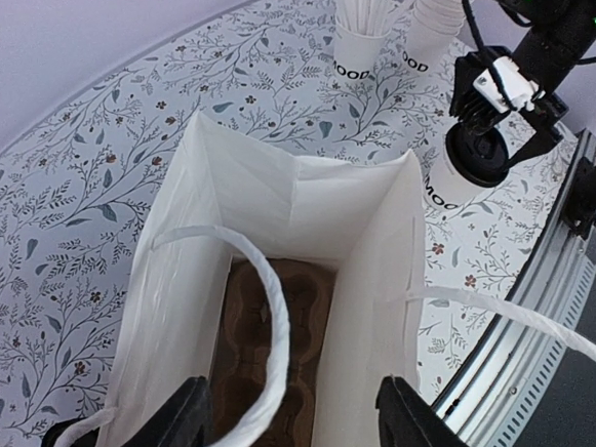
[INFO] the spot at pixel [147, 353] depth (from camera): 139 mm
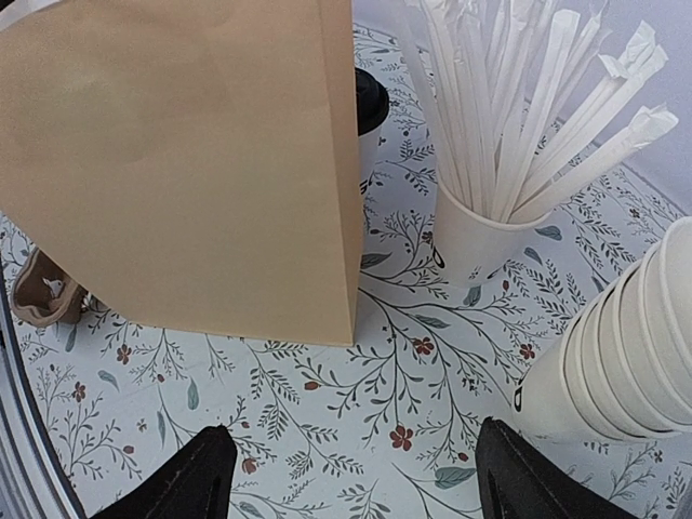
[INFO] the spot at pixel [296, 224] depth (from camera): 150 mm
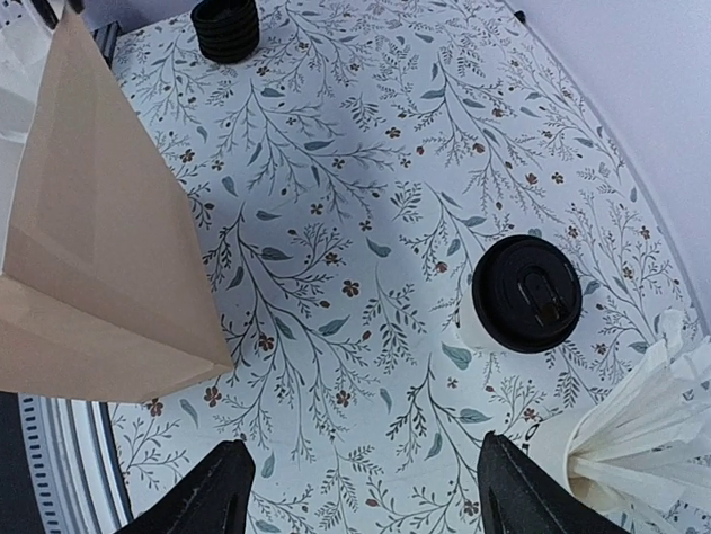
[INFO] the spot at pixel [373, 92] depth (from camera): 458 mm
